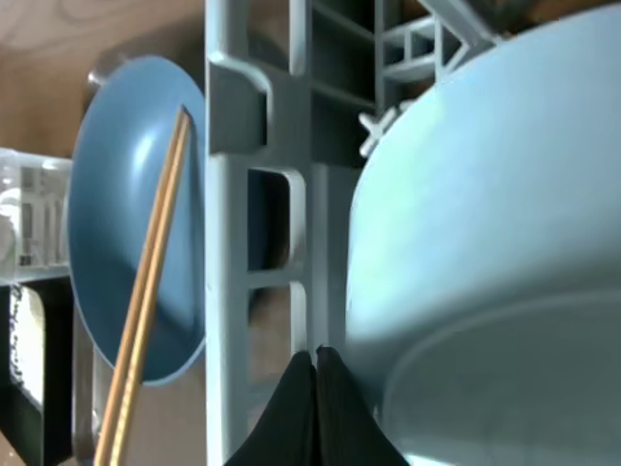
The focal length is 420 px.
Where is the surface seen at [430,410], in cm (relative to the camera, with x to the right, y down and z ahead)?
(2.7, 4.0, 9.6)

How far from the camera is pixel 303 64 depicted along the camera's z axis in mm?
153

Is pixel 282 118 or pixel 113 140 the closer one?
pixel 282 118

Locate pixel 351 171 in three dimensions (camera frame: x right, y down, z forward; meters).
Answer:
(0.017, -0.025, 0.171)

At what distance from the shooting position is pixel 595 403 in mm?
85

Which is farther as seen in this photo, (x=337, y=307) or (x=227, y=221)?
(x=337, y=307)

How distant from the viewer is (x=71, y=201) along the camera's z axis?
324mm

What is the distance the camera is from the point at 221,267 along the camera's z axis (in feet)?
0.43

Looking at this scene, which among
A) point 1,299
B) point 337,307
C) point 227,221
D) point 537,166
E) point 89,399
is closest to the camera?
point 537,166

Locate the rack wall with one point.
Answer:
(247, 194)

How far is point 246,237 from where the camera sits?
136mm

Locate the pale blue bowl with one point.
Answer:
[544, 233]

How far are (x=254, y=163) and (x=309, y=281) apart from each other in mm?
48

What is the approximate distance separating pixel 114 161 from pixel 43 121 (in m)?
0.26

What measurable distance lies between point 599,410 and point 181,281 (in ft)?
0.89

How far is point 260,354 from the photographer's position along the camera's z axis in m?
0.26

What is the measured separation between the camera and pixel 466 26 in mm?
146

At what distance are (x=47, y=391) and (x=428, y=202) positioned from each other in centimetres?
44.4

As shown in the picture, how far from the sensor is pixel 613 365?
0.09 meters
